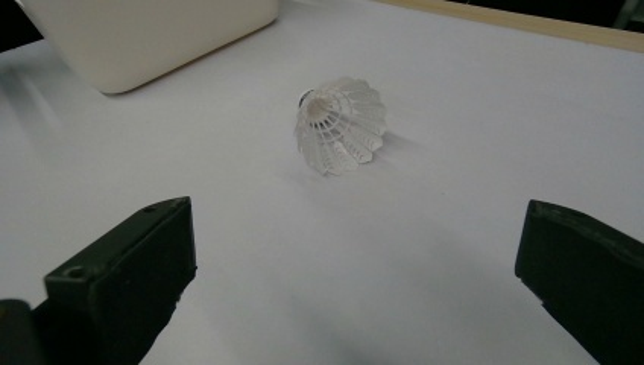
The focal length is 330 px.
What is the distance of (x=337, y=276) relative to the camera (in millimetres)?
171

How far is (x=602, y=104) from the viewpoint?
24.6cm

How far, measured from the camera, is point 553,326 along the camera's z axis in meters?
0.14

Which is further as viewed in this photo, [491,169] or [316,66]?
[316,66]

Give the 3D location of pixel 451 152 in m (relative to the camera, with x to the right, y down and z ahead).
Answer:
(0.089, -0.020, 0.224)

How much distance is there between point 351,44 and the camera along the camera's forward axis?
0.36 metres

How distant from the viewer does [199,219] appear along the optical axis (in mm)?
211

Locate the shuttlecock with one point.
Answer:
(340, 123)

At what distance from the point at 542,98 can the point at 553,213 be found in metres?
0.23

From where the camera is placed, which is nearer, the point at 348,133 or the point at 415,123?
the point at 348,133

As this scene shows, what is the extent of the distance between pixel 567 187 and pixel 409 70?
0.17 meters

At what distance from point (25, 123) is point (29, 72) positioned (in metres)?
0.14

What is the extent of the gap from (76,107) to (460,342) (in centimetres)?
39.9

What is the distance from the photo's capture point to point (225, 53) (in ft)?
1.25

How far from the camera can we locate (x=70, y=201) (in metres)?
0.24

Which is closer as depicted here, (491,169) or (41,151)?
(491,169)

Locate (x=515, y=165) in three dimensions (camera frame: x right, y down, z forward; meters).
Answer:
(0.124, -0.011, 0.209)

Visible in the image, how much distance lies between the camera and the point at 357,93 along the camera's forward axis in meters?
0.21
